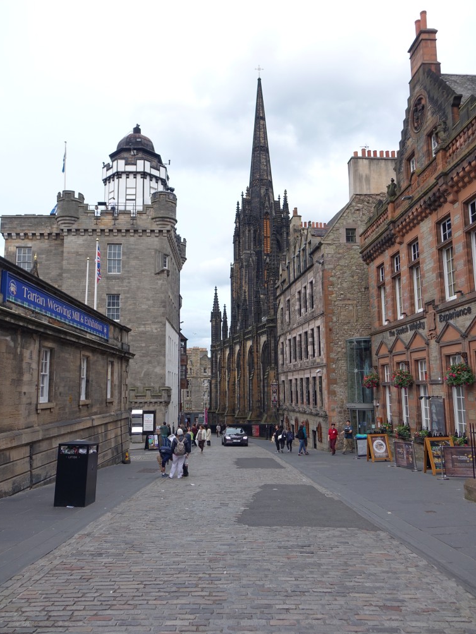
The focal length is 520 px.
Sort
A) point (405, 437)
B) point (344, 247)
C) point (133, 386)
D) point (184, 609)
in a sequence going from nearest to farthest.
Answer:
point (184, 609) < point (405, 437) < point (344, 247) < point (133, 386)

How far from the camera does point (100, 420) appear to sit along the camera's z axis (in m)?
18.5

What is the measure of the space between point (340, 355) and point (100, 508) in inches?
781

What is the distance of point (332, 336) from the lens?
93.4ft

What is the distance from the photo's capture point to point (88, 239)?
118 feet

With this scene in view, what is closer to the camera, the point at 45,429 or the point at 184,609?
the point at 184,609

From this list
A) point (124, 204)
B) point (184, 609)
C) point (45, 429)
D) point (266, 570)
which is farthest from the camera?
point (124, 204)

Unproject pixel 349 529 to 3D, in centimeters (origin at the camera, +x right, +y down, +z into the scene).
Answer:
(188, 358, 874)

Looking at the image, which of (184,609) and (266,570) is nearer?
(184,609)

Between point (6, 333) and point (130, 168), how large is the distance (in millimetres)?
39434

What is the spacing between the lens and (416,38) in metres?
19.8

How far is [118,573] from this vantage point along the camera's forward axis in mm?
6359

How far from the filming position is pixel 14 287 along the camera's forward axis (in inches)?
469

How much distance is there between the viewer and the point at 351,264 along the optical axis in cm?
2909

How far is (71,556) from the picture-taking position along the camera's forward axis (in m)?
7.09

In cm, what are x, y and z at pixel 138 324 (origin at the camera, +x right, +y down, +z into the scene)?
(-677, 49, 3526)

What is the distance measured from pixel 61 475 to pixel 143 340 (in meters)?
24.7

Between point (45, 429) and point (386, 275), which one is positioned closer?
point (45, 429)

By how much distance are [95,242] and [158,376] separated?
10.2 meters

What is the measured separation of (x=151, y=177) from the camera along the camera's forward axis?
160 feet

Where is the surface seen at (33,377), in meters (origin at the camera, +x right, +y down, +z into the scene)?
(-5.08, 1.51, 12.89)

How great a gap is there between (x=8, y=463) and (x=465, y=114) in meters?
15.3

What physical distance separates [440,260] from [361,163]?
1453 cm
